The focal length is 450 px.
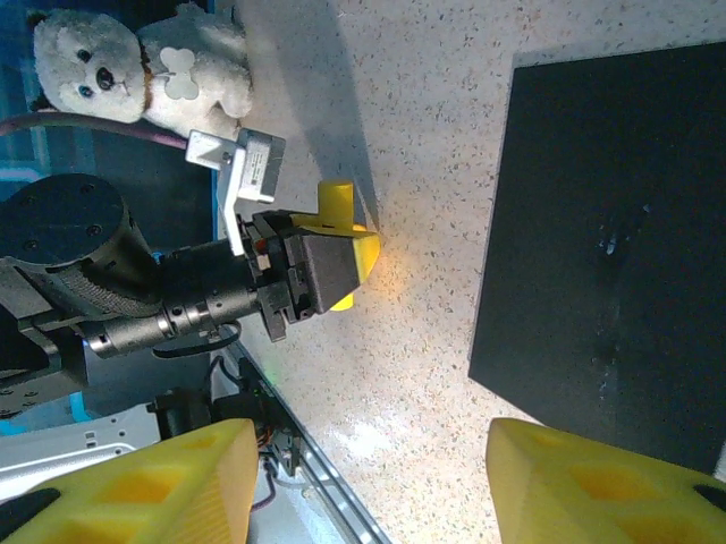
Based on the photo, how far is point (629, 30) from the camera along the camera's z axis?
17.8 centimetres

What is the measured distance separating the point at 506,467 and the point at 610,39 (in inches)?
7.33

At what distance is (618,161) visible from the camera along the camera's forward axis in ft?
0.61

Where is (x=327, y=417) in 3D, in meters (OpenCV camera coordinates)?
(-0.038, 0.144, 0.454)

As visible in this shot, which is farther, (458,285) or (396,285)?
(396,285)

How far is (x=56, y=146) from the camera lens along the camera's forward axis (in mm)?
642

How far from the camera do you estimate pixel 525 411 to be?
0.24 meters

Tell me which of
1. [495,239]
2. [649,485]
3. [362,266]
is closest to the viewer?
[649,485]

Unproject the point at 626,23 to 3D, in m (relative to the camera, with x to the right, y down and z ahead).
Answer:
(0.106, -0.103, 0.178)

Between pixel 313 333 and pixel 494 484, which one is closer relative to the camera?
pixel 494 484

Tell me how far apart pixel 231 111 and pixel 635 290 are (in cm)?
49.8

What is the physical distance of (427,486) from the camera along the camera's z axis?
32.4cm

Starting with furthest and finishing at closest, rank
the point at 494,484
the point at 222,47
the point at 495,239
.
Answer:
the point at 222,47, the point at 495,239, the point at 494,484

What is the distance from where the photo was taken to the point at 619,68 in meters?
0.18

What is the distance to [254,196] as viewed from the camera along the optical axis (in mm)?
276

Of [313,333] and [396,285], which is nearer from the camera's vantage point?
[396,285]

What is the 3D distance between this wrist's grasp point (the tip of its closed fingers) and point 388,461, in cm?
29.6

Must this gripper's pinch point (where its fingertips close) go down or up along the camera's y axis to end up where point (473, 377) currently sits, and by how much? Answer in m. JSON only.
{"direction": "down", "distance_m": 0.027}

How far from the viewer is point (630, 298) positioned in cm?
18.6

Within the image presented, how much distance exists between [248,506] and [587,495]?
0.06 meters

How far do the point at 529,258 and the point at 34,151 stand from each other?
0.71 m

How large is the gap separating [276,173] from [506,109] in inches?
5.50

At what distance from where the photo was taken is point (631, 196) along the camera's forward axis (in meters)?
0.18

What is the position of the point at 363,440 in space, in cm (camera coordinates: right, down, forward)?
(-0.1, 14.6, 39.5)

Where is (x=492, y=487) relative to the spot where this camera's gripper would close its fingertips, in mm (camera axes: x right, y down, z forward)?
(25, 9, -2)

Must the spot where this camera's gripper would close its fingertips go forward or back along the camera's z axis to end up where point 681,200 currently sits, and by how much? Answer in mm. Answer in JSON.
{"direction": "forward", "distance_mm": 74}

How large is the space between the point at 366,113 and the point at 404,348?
181 mm
